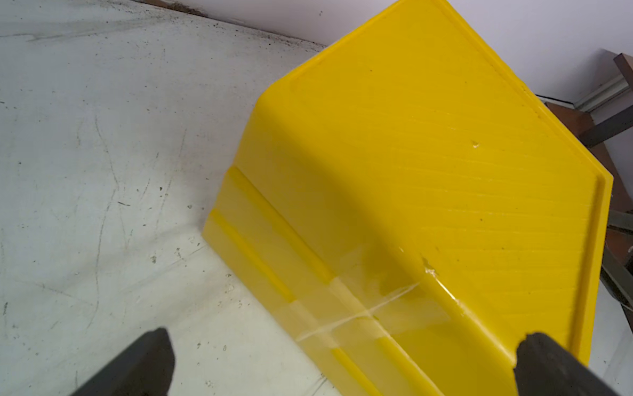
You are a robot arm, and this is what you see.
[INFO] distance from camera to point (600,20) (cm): 50.9
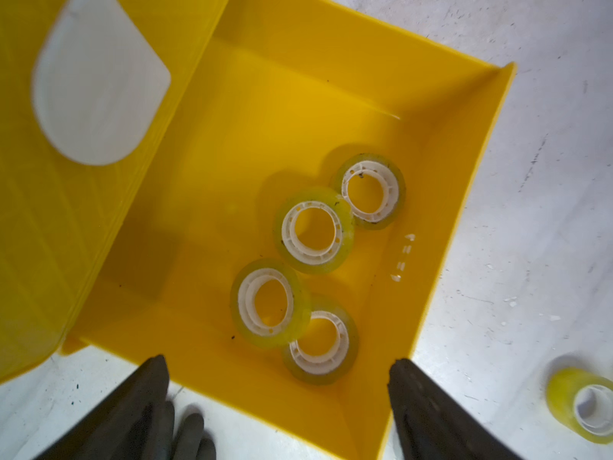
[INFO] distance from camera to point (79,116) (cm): 5.8
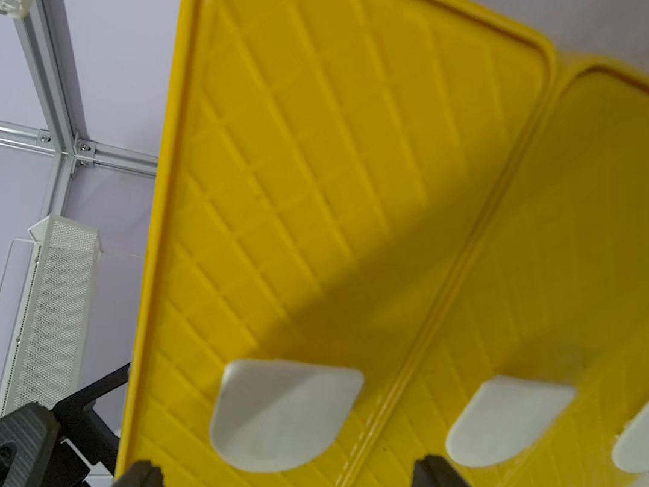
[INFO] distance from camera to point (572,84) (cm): 8.5
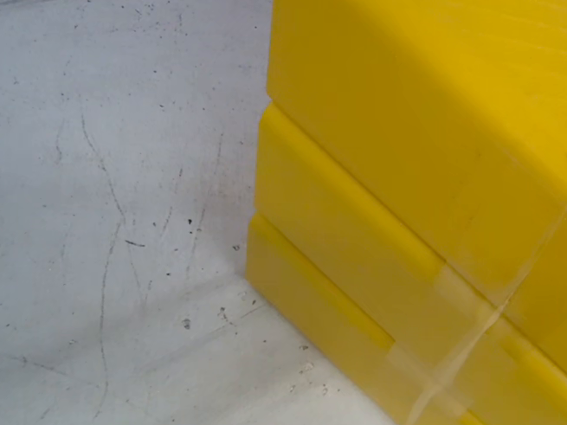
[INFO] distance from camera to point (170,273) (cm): 36.8
